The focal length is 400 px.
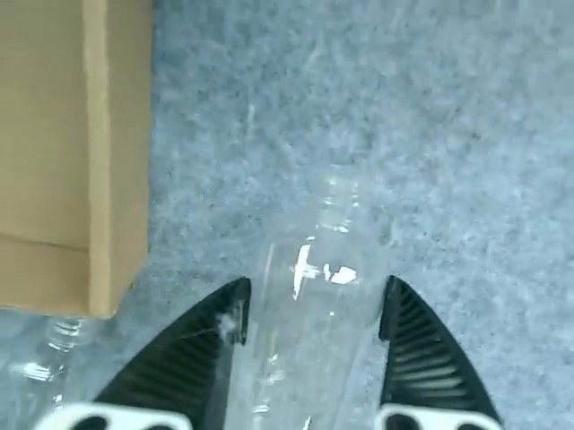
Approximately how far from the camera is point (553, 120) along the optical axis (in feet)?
0.47

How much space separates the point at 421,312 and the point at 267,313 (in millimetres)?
69

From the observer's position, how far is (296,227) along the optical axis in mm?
155

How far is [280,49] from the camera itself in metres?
0.14

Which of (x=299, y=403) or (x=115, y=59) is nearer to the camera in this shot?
(x=115, y=59)

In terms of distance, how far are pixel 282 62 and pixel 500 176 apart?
3.52 inches

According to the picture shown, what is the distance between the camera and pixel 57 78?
13.8 centimetres

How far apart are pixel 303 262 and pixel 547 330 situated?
11.1 cm

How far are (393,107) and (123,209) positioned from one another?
0.313 feet

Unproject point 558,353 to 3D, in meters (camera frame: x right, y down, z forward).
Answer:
(0.114, 0.060, 0.177)

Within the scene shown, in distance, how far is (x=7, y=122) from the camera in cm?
14.3

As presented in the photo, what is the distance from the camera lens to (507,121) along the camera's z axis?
0.14 meters

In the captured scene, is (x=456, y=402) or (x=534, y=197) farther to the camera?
(x=534, y=197)

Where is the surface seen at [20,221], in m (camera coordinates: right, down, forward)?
(-0.106, 0.002, 0.155)

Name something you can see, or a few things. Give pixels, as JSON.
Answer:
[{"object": "clear uncapped bottle", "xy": [316, 287]}]

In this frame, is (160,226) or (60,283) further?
(160,226)

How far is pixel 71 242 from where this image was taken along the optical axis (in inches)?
6.21

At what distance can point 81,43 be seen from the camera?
134 millimetres
